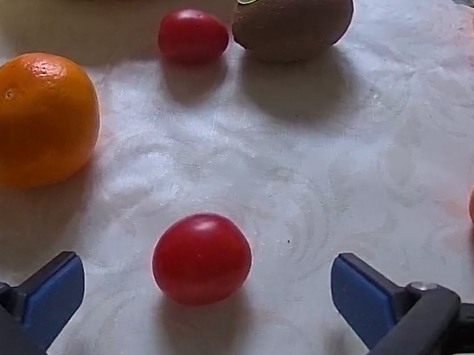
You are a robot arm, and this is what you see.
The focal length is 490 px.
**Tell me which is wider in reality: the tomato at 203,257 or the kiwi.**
kiwi

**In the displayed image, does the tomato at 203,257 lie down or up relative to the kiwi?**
down

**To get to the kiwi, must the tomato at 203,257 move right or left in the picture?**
right

